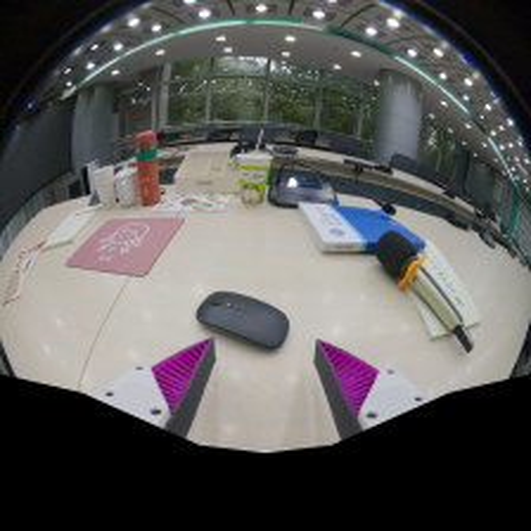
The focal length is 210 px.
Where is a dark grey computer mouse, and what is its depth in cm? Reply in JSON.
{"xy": [240, 318], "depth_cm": 22.5}
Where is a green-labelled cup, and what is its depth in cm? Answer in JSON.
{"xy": [254, 178], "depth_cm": 47.1}
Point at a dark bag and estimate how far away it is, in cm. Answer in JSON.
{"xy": [299, 186], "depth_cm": 57.4}
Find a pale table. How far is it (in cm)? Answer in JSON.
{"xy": [143, 309], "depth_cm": 24.3}
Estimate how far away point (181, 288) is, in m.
0.284
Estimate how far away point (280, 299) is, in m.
0.282
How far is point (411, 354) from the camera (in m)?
0.207
